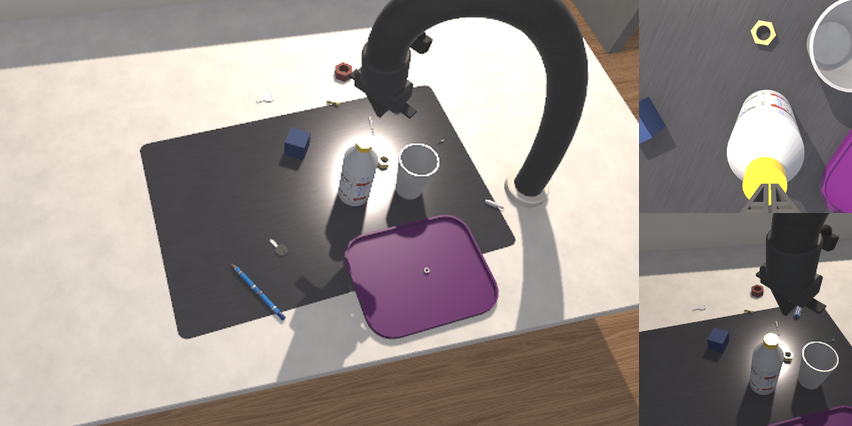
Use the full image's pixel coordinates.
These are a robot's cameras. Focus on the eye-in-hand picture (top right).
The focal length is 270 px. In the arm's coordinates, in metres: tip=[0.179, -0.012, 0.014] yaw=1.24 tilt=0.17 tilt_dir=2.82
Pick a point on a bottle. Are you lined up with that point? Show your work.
Bottle: pixel (765, 143)
Spot straight below the gripper: (769, 125)
Gap right in the image ≈ -0.002 m
Gap up in the image ≈ -0.009 m
Image right, in the arm's axes = (cos(yaw), sin(yaw)) = (cos(1.24), sin(1.24)) = (0.325, 0.946)
Image up, in the arm's axes = (-sin(yaw), cos(yaw)) = (-0.946, 0.325)
Move = gap right × image right + gap up × image up = -0.002 × (0.325, 0.946) + (-0.009) × (-0.946, 0.325) = (0.008, -0.005) m
Goal = tip + move = (0.179, -0.012) + (0.008, -0.005) = (0.187, -0.017) m
Distance to move = √(0.008² + (-0.005)²) = 0.009 m
Lined up (within 0.02 m)? 0.009 < 0.02, so yes
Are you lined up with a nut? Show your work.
Nut: pixel (755, 29)
Spot straight below the gripper: (769, 125)
Gap right in the image ≈ -0.014 m
Gap up in the image ≈ 0.077 m
Image right, in the arm's axes = (cos(yaw), sin(yaw)) = (cos(1.24), sin(1.24)) = (0.325, 0.946)
Image up, in the arm's axes = (-sin(yaw), cos(yaw)) = (-0.946, 0.325)
Move = gap right × image right + gap up × image up = -0.014 × (0.325, 0.946) + 0.077 × (-0.946, 0.325) = (-0.077, 0.012) m
Goal = tip + move = (0.179, -0.012) + (-0.077, 0.012) = (0.102, 0.000) m
Distance to move = √((-0.077)² + 0.012²) = 0.078 m
Lined up (within 0.02 m)? 0.078 ≥ 0.02, so no
